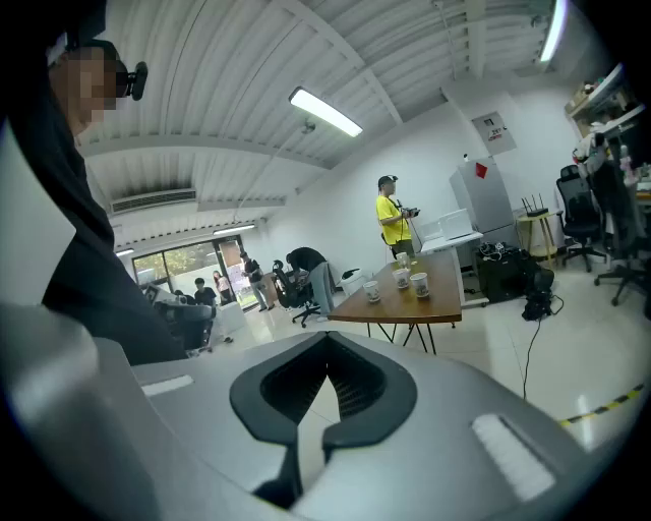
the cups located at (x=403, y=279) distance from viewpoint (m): 0.76
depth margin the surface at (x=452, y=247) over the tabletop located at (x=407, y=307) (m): 0.72
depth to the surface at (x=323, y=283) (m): 2.35
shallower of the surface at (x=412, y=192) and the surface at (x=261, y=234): surface at (x=412, y=192)
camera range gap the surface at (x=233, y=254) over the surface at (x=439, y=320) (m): 4.53
